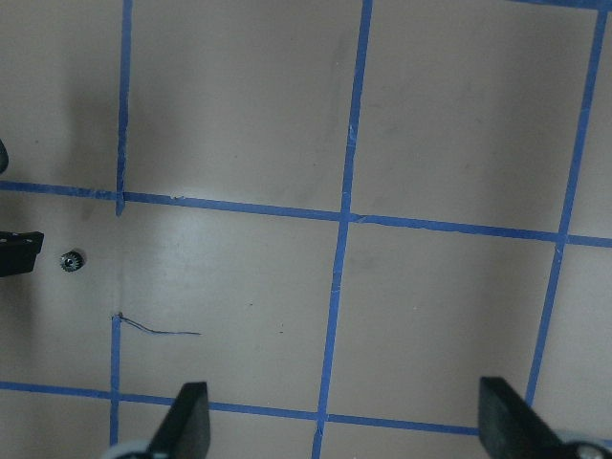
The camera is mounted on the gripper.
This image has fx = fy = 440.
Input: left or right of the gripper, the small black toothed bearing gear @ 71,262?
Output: left
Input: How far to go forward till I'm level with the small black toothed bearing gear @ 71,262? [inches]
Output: 13.2
